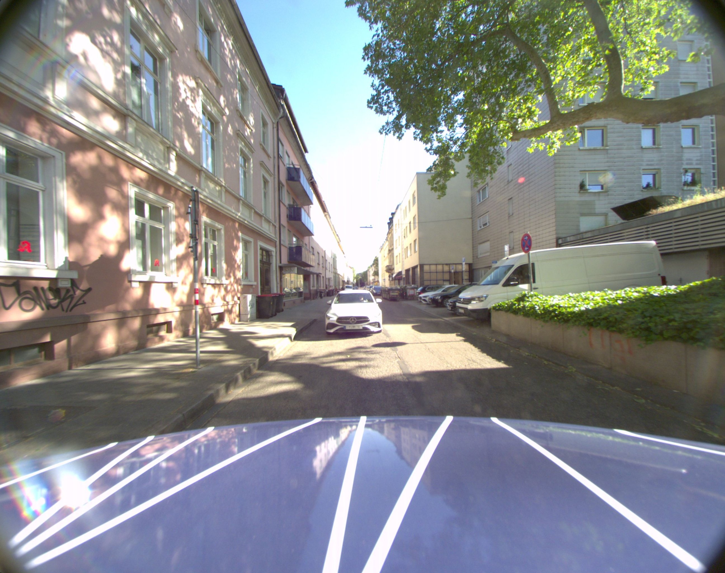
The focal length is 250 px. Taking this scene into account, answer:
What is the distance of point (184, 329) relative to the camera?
702cm

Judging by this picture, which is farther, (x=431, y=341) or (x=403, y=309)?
(x=403, y=309)

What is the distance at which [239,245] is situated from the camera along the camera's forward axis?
10.4 meters

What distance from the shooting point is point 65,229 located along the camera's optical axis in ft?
14.1

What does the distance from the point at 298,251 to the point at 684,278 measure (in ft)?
63.1

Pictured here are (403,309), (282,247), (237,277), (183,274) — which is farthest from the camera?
(403,309)

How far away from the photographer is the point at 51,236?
162 inches

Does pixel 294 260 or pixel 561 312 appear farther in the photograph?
pixel 294 260

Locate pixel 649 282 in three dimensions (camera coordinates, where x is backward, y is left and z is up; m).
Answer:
(-8.63, -9.69, 0.23)

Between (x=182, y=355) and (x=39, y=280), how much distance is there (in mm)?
2625

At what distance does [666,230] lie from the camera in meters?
10.5

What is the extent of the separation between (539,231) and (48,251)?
2219 cm

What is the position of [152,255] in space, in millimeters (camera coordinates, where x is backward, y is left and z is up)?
(-6598, 5473, 866)

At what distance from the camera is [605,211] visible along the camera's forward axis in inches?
632

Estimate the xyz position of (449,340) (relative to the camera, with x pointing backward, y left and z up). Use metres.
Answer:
(-7.63, -2.57, -1.54)

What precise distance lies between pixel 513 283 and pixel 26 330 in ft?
36.5

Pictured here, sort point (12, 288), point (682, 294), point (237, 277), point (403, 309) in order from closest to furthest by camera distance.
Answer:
point (12, 288) < point (682, 294) < point (237, 277) < point (403, 309)

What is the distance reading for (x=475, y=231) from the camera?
27.3 meters

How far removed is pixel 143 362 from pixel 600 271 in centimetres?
1316

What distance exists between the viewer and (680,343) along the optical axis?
3398 millimetres

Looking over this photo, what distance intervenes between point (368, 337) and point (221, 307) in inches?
204

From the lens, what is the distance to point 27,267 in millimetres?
4097

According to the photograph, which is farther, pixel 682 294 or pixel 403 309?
pixel 403 309
